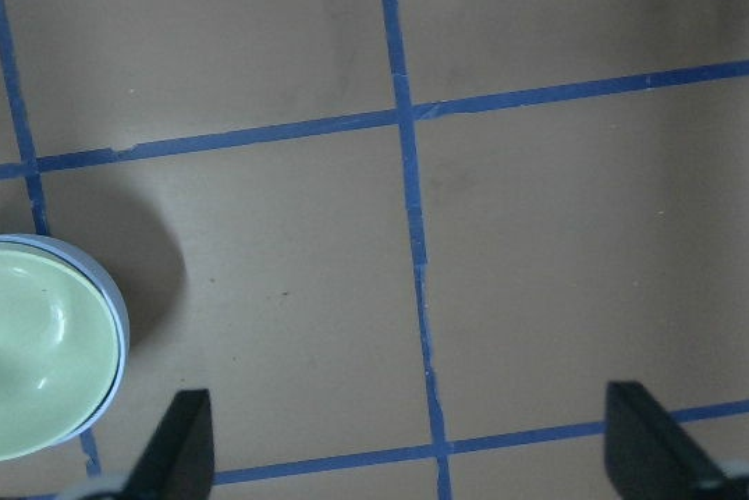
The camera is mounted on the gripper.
how far sideways is the small pale mint-green plastic bowl at (11,332) from the tool tip
(A) right: 24 centimetres
(B) left: 24 centimetres
Answer: B
At what distance from the camera does the small pale mint-green plastic bowl at (11,332) appear?
(A) 64 centimetres
(B) 42 centimetres
Answer: B
